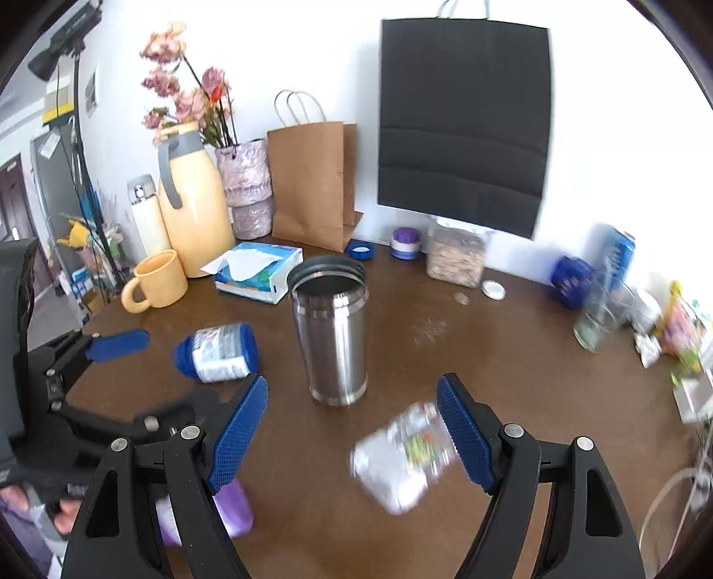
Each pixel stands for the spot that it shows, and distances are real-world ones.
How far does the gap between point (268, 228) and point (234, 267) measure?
29.8 centimetres

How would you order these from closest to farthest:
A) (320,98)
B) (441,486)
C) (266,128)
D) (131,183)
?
(441,486), (131,183), (320,98), (266,128)

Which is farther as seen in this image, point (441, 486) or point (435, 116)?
point (435, 116)

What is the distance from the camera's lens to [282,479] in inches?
8.33

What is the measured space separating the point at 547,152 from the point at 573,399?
318 millimetres

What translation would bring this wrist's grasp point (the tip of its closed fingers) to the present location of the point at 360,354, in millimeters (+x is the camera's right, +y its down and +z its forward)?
(5, 11, 114)

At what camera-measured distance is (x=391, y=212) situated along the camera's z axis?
54.3 cm

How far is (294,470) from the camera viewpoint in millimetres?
219

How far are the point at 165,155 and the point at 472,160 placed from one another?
467 mm

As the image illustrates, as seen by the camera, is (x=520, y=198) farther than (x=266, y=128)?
No

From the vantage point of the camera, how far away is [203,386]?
0.293 m

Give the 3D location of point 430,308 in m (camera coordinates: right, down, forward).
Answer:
(0.117, 0.010, 0.406)

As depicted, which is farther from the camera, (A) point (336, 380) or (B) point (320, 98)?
(B) point (320, 98)

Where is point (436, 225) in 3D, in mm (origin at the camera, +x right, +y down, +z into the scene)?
(130, -121, 409)

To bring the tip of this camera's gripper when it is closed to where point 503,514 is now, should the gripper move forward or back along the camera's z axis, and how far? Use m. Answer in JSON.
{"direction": "back", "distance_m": 0.089}

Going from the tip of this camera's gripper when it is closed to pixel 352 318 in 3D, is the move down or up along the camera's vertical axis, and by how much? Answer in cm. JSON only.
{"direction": "up", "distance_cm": 2.4}

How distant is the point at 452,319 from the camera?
1.260 ft

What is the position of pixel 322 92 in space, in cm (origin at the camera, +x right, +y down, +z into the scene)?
(-6.3, -42.3, 43.3)

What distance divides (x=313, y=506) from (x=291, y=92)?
689 millimetres

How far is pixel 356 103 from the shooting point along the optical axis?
42.5 cm

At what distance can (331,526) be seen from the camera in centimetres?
17.6

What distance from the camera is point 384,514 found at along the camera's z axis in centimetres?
18.5

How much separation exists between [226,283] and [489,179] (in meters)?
0.435

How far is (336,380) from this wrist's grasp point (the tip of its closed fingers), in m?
0.122

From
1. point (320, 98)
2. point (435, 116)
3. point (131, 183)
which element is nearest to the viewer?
point (435, 116)

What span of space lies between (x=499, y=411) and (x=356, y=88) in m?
0.569

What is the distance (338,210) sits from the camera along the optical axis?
20.19 inches
